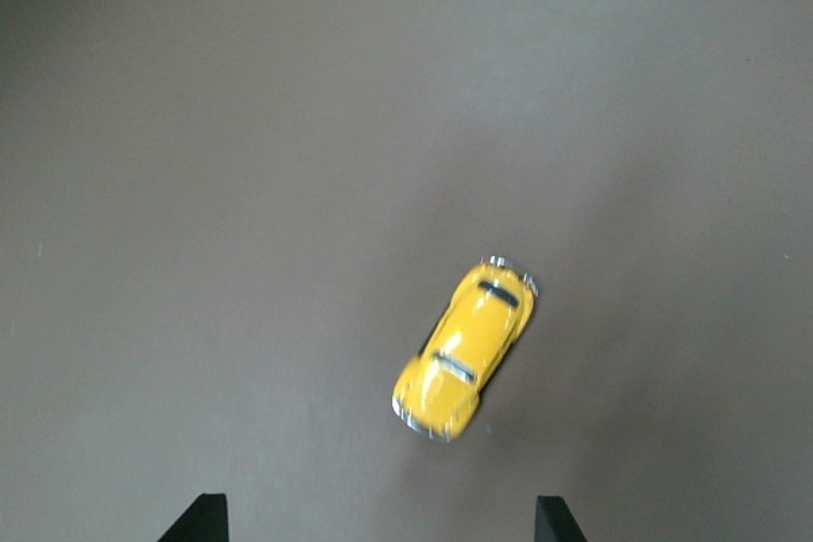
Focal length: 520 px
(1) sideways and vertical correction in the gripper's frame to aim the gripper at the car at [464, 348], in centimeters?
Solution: right: 3.6 centimeters, up: 3.0 centimeters
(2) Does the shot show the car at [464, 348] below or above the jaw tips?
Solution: above
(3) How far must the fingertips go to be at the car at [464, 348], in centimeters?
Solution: approx 13.7 centimeters
